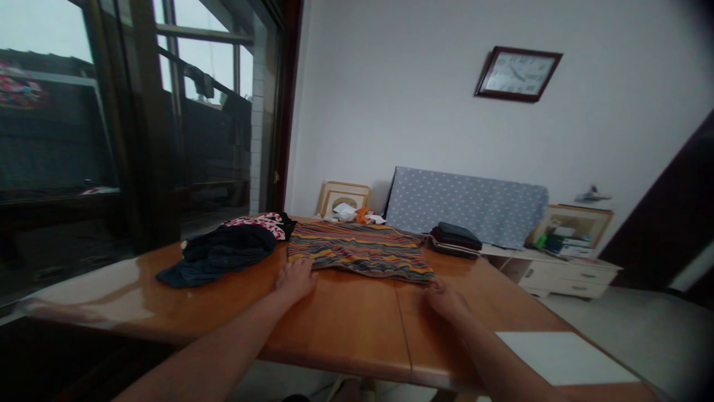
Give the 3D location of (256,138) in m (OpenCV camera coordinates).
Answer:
(-0.832, -0.726, 1.446)

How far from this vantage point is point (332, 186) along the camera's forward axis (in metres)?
1.800

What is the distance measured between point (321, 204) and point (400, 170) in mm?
924

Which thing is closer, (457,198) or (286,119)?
(286,119)

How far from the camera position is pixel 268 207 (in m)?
1.626

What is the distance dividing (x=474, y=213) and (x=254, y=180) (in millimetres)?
2000

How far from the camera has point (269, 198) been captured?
1593mm

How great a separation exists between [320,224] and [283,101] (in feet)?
4.055

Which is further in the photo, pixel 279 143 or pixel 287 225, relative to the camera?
pixel 279 143

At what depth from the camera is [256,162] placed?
1.499 metres

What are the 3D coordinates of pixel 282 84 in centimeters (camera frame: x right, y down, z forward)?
(-52.7, -111.3, 123.2)

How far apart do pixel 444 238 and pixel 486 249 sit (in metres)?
1.212

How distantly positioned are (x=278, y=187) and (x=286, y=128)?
0.622m

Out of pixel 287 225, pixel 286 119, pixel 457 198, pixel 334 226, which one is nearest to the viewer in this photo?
pixel 287 225

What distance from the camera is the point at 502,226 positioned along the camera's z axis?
160.9cm

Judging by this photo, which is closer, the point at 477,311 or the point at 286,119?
the point at 477,311

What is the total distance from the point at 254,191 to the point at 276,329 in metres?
1.590

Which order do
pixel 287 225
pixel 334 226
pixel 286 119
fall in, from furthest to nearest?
1. pixel 286 119
2. pixel 334 226
3. pixel 287 225

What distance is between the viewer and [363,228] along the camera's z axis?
94.8cm

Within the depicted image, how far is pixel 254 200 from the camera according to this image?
1676 millimetres

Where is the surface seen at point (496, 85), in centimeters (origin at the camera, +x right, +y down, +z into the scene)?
(105.2, -121.9, 136.2)

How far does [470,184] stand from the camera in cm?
149.3

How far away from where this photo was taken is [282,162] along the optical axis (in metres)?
1.498
